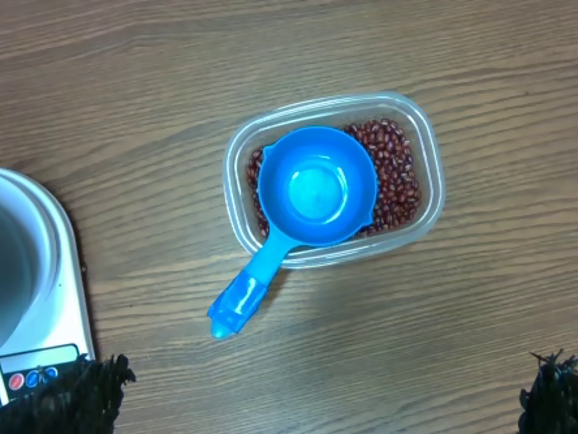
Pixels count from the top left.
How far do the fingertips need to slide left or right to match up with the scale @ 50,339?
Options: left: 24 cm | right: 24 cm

left: 24 cm

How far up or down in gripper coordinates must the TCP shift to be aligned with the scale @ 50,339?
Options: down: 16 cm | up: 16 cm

down: 16 cm

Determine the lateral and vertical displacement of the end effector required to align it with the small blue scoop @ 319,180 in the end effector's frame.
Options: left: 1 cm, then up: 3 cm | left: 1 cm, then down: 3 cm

left: 1 cm, then down: 3 cm

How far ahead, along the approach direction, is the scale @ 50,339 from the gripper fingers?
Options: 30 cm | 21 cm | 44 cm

21 cm

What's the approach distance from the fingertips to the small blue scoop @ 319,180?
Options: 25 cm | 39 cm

25 cm

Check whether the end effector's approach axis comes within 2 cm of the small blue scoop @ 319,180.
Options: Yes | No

No

